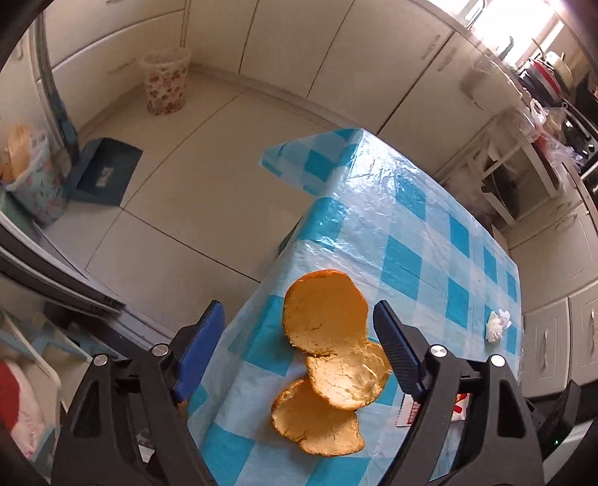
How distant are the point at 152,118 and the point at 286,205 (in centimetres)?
68.7

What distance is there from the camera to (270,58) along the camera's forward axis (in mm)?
778

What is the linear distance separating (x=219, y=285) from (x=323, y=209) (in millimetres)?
440

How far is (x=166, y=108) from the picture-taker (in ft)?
2.34

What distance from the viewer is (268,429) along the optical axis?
0.406ft

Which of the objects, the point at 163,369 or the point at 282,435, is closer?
the point at 163,369

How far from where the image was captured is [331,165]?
394 millimetres

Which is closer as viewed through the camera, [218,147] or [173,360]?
[173,360]

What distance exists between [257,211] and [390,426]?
638 mm

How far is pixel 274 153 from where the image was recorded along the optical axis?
0.45 meters

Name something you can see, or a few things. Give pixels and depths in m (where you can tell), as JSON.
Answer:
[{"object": "floral waste bin", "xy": [166, 84], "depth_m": 0.609}, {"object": "blue dustpan", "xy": [105, 175], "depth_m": 0.548}, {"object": "bag", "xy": [34, 183]}, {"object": "orange peel", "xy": [329, 359], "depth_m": 0.154}, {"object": "blue checked table", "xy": [411, 239], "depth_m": 0.248}]

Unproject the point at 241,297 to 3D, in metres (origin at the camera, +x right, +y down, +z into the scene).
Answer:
(-0.146, 0.141, 0.577)

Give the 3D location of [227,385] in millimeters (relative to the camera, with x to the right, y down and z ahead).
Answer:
(-52, 105, 140)

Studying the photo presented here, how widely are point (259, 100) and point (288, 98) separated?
137mm

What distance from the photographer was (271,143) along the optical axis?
2.736 ft

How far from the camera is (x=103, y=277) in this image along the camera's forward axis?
0.46 meters

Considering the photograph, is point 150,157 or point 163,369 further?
point 150,157

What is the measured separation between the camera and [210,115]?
803mm
